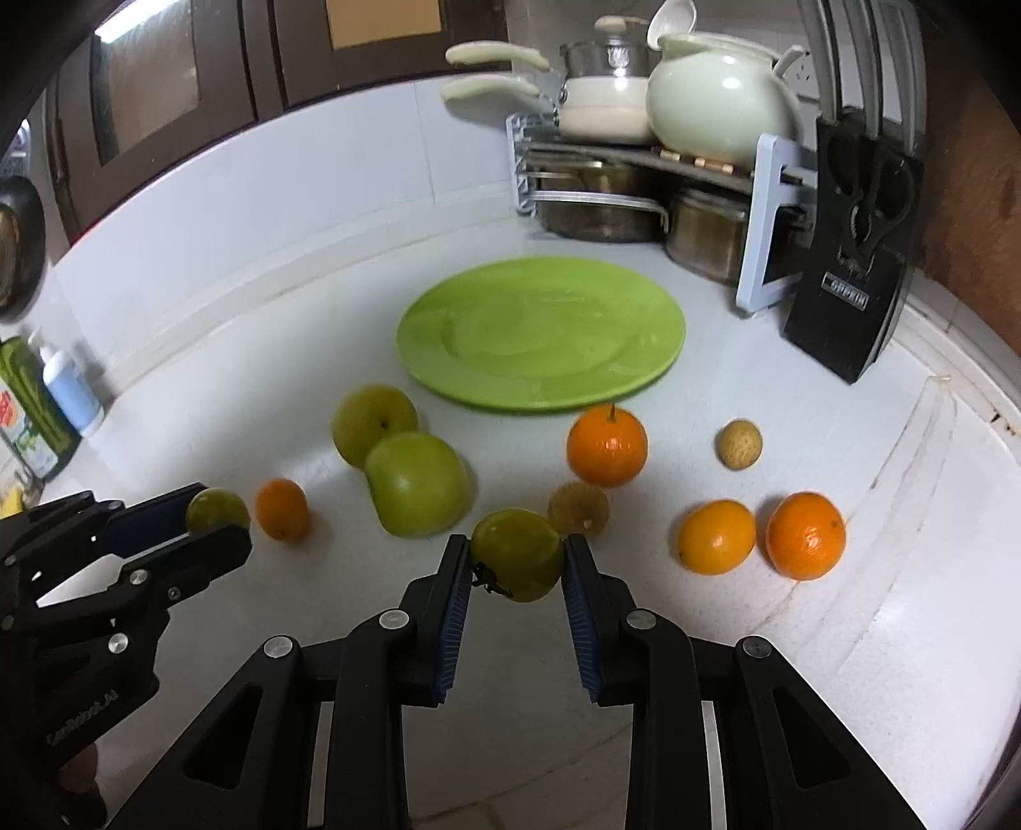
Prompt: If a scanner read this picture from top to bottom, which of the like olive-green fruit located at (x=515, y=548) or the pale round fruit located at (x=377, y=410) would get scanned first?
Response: the pale round fruit

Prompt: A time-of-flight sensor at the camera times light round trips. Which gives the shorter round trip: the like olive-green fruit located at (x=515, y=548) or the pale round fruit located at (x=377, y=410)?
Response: the like olive-green fruit

